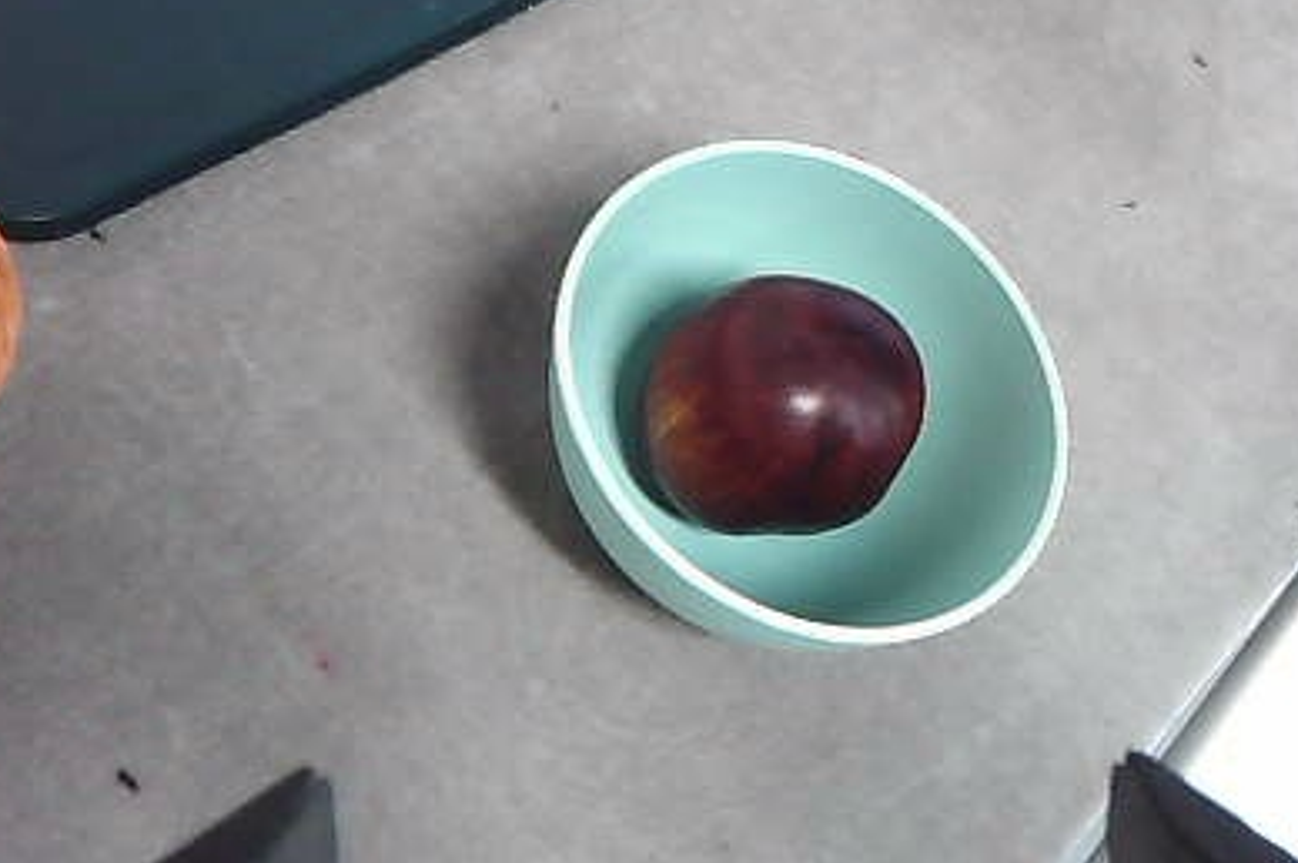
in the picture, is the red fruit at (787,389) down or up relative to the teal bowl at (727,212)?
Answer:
Down
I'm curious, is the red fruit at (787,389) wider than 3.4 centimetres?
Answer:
Yes
